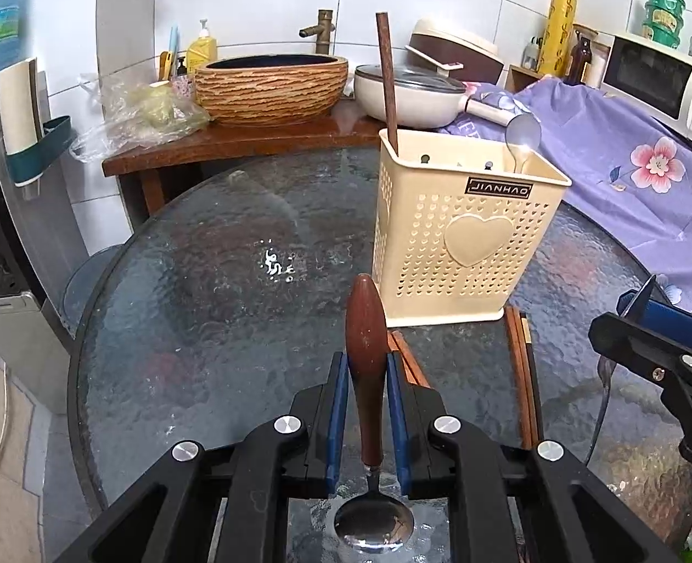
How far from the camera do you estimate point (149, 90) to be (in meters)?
0.61

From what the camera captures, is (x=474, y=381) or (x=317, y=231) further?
(x=317, y=231)

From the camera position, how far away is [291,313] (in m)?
0.30

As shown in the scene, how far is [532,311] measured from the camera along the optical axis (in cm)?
32.0

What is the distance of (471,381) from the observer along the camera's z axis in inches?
10.15

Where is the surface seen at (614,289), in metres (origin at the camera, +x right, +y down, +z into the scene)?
(0.365, 0.014, 0.353)

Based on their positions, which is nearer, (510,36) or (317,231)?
(317,231)

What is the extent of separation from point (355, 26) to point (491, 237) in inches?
39.45

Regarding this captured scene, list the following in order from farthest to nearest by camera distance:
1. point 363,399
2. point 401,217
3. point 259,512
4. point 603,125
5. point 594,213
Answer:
point 603,125
point 594,213
point 401,217
point 363,399
point 259,512

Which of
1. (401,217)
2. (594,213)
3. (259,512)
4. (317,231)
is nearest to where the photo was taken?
(259,512)

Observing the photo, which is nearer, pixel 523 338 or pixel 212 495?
pixel 212 495

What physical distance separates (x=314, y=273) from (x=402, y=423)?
272 mm

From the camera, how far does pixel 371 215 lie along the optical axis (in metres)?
0.44

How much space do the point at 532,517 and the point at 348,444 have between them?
0.592ft

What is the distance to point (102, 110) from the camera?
526mm

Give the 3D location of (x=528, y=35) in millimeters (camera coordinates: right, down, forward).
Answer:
(694, -965, 908)

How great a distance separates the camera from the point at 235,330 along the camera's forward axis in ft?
0.93

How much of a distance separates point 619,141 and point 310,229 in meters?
0.87

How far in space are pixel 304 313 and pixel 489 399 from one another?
179 millimetres

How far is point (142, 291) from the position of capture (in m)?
0.31

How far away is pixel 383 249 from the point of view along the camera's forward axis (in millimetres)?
253

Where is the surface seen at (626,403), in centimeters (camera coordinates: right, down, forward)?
(27.4, 12.4, 22.9)

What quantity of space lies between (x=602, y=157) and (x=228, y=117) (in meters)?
0.95
